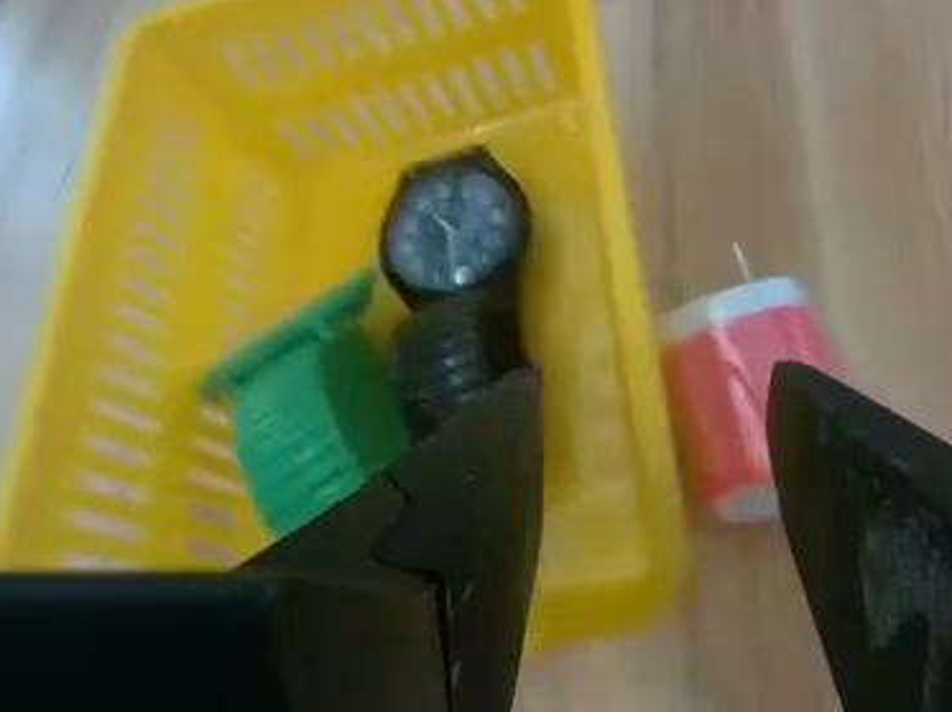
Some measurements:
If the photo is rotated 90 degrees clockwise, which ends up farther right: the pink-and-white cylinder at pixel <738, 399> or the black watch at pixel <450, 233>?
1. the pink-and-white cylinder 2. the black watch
2
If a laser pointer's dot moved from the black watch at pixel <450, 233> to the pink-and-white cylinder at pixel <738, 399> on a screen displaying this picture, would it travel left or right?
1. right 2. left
1
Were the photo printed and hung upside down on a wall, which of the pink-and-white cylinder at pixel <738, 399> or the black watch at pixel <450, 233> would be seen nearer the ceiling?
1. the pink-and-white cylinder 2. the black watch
1
